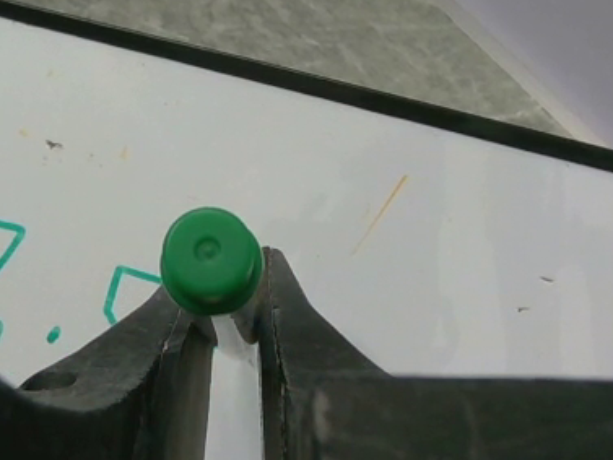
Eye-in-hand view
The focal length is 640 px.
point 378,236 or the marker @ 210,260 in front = marker @ 210,260
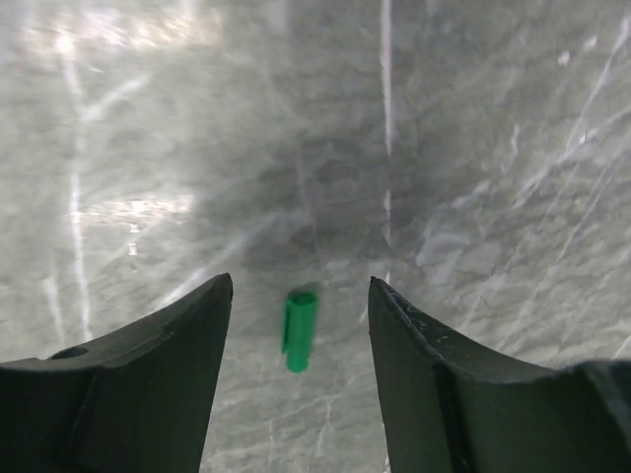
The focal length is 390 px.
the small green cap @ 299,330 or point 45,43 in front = point 45,43
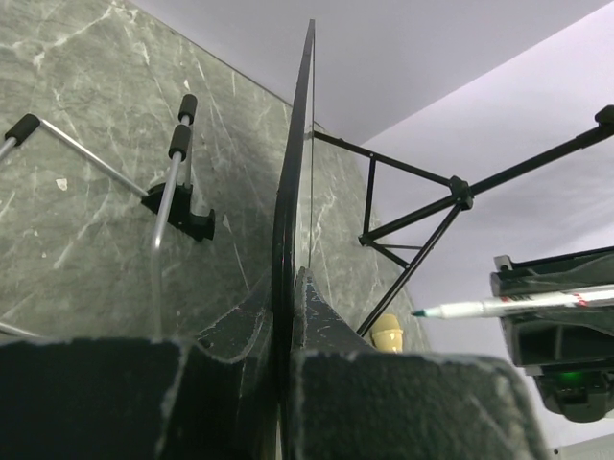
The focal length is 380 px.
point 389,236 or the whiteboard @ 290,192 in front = whiteboard @ 290,192
